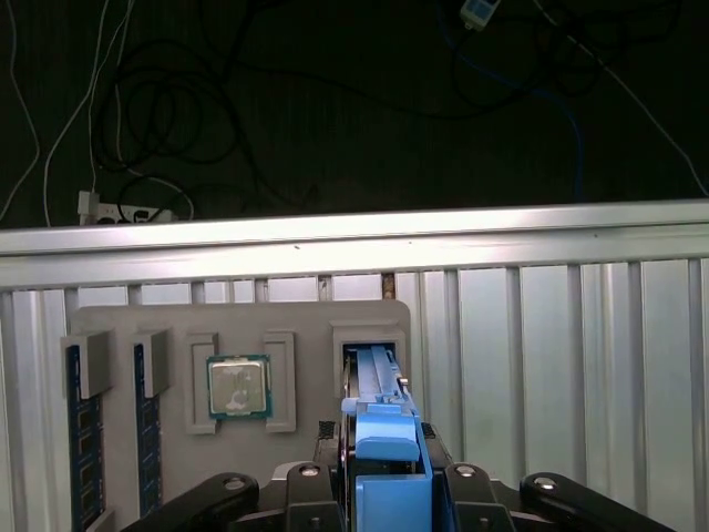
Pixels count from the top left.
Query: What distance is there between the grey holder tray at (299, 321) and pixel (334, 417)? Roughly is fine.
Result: 62mm
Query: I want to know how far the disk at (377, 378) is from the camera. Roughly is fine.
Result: 186mm
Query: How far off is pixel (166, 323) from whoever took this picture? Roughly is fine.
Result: 265mm
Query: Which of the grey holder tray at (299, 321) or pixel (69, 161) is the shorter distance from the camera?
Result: the grey holder tray at (299, 321)
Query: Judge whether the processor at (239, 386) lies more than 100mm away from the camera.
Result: yes
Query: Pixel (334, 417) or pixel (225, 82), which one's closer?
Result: pixel (334, 417)
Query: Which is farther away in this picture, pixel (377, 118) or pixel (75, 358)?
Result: pixel (377, 118)
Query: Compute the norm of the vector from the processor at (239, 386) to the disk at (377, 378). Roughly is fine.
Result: 105mm
